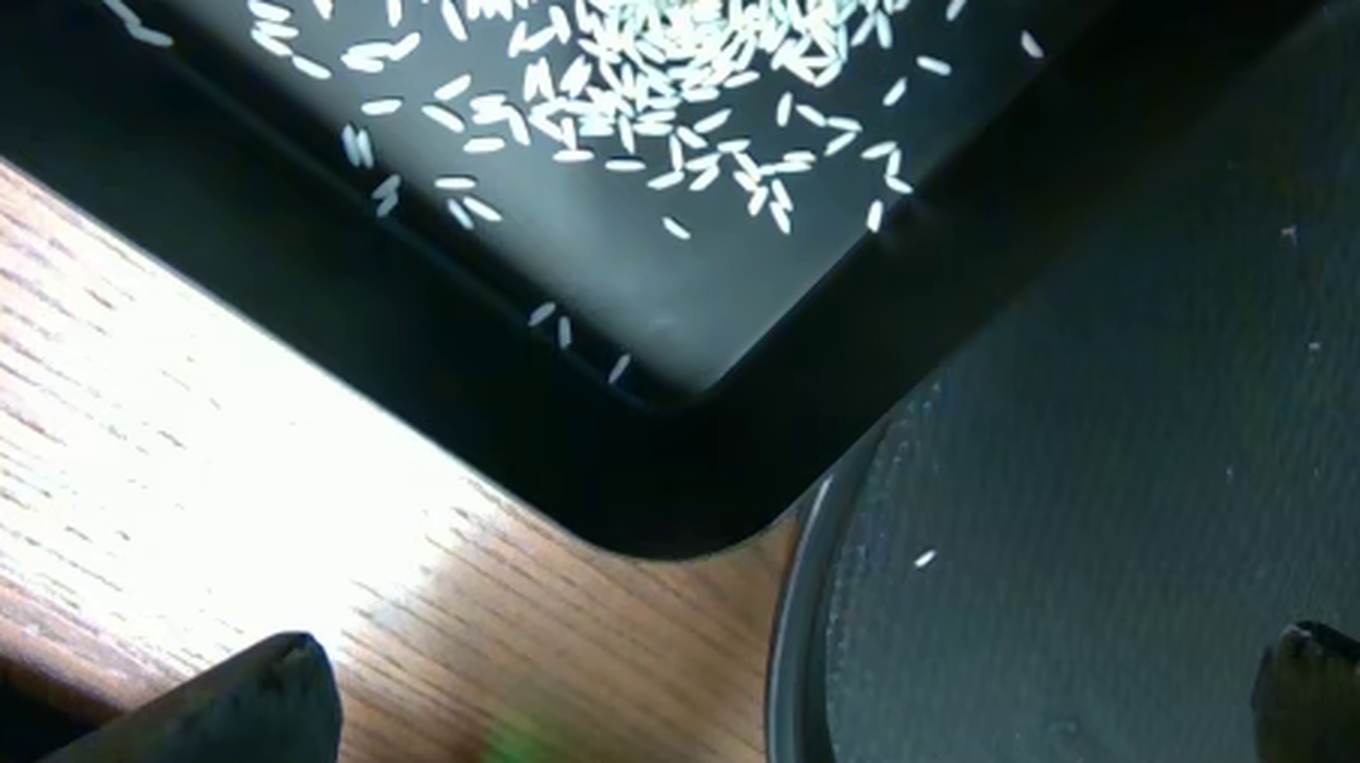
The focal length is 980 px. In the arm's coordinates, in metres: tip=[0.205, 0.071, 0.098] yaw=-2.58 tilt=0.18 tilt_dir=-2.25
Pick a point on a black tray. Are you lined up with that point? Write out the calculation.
Black tray: at (782, 330)
Spot straight below the gripper: (707, 293)
Error right in the image ~ 0.015 m
Error up in the image ~ -0.008 m
Image right, in the arm's axes = (cos(yaw), sin(yaw)) = (cos(-2.58), sin(-2.58)) = (-0.846, -0.533)
Image up, in the arm's axes = (-sin(yaw), cos(yaw)) = (0.533, -0.846)
Move = error right * image right + error up * image up = 0.015 * (-0.846, -0.533) + (-0.008) * (0.533, -0.846) = (-0.017, -0.001) m
New position = tip + move = (0.205, 0.071) + (-0.017, -0.001) = (0.188, 0.070) m
Length of the move = sqrt((-0.017)**2 + (-0.001)**2) = 0.017 m
Lined up (within 0.02 m)? 0.017 < 0.02, so yes
